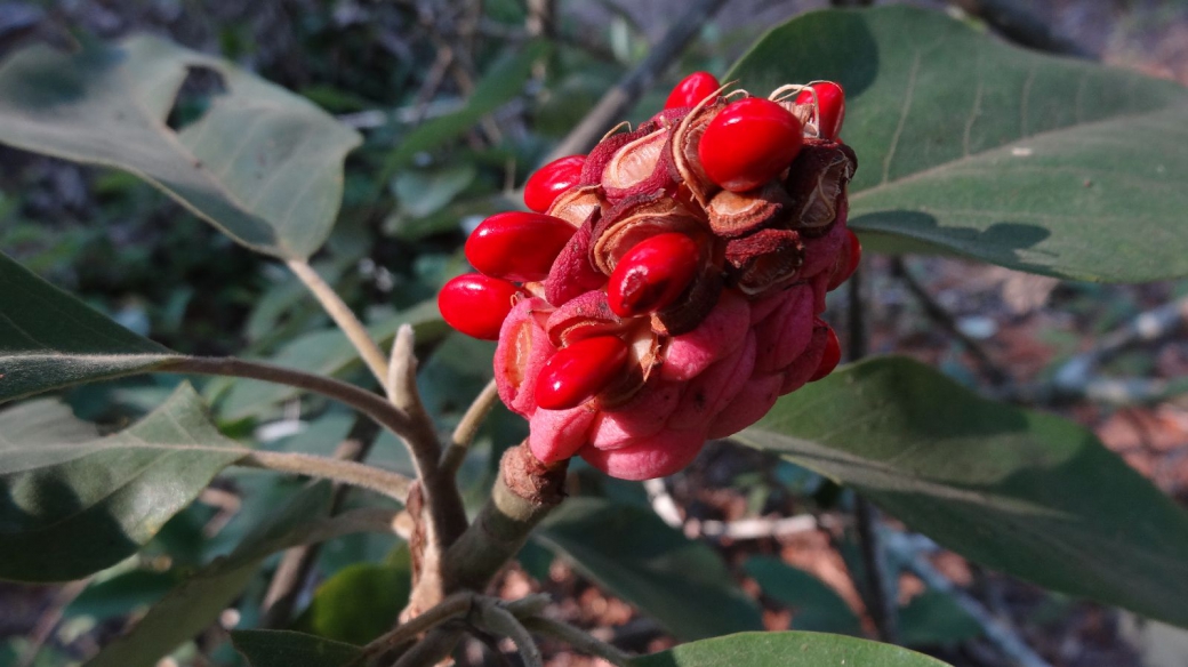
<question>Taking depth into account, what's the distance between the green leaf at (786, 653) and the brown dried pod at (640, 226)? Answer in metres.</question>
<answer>The distance is about 0.06 m.</answer>
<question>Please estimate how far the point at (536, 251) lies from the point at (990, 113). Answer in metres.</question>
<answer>Roughly 0.10 m in a straight line.</answer>
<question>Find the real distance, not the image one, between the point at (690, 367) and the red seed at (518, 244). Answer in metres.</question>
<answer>Close to 0.02 m.</answer>
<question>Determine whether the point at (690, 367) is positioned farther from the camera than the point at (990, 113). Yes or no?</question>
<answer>No.</answer>
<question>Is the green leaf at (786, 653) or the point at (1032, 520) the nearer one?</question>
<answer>It's the green leaf at (786, 653).</answer>
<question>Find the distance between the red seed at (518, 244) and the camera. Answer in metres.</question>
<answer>Looks like 0.11 m.</answer>
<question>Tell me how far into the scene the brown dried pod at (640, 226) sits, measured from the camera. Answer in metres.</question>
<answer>It's 0.10 m away.</answer>
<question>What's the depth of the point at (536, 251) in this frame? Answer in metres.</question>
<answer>It's roughly 0.11 m from the lens.</answer>
